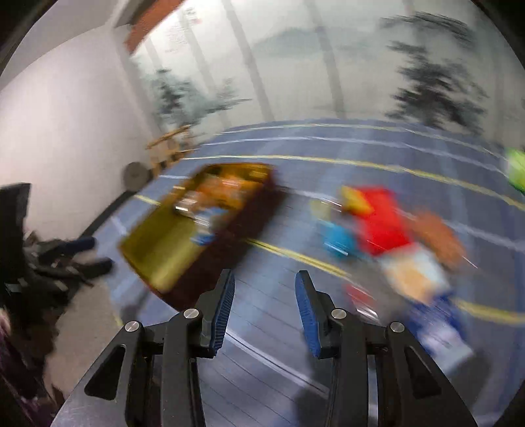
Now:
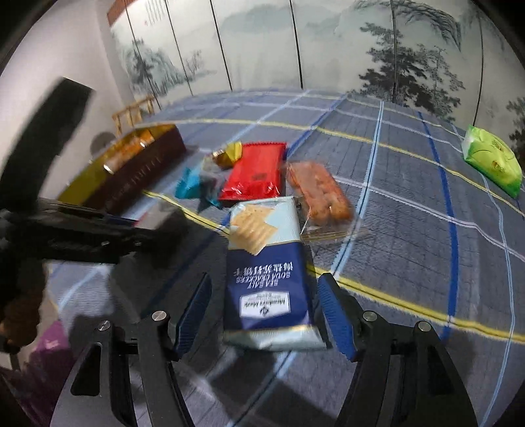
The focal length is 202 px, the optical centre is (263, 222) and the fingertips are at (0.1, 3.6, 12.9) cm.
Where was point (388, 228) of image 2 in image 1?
[487, 264]
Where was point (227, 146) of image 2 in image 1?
[342, 194]
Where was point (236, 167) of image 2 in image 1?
[371, 219]
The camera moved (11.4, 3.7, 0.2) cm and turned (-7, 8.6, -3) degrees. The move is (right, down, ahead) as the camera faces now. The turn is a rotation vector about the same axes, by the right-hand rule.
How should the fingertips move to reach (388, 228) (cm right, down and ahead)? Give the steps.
In image 1: (487, 264)
Lens distortion: too large to triangulate
Depth by eye ≈ 14.9 cm
Right of the camera ≈ 10.7 cm
Down from the camera ≈ 0.5 cm
Offset = (right, down, depth) - fingertips = (10.7, 0.5, 14.9) - (0.1, 3.6, 12.9) = (10.6, -3.1, 2.0) cm
Between the fingers? no
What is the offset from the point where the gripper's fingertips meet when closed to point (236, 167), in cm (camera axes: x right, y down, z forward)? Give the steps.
In image 1: (371, 219)
Lens distortion: too large to triangulate
Depth by eye ≈ 21.3 cm
Right of the camera ≈ -2.9 cm
Down from the camera ≈ -6.0 cm
Offset = (right, down, depth) - fingertips = (-2.9, -6.0, 21.3) - (0.1, 3.6, 12.9) = (-3.0, -9.6, 8.4) cm
Between the fingers? no
